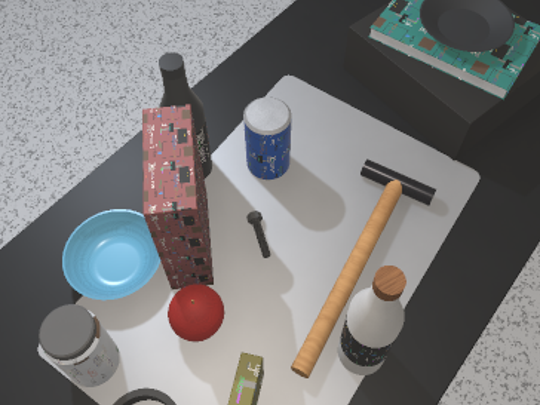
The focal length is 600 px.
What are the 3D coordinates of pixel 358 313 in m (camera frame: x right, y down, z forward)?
(0.092, 0.116, 0.632)

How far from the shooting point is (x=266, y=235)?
0.853 meters

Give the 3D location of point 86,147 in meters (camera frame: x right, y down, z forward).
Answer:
(-0.557, -0.167, 1.817)

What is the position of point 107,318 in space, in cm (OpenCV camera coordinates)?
(-21.2, 15.0, 79.5)

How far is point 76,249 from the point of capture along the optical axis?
0.823 m

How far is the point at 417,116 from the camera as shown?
921 mm

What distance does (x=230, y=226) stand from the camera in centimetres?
86.1

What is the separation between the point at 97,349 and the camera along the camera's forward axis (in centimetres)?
67.6

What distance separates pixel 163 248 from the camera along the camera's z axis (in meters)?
0.705

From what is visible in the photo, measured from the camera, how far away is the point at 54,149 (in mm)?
1815

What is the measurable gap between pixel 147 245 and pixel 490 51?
57.6 centimetres

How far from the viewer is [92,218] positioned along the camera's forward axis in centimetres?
83.2

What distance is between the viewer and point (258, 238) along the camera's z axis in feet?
2.746
